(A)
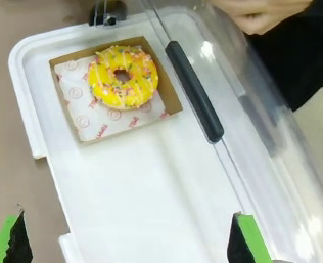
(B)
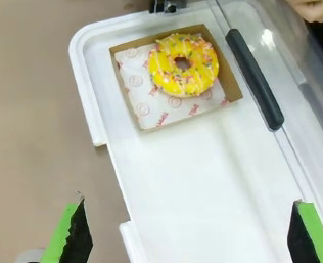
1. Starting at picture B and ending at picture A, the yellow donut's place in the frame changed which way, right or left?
left
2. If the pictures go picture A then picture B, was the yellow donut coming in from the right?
no
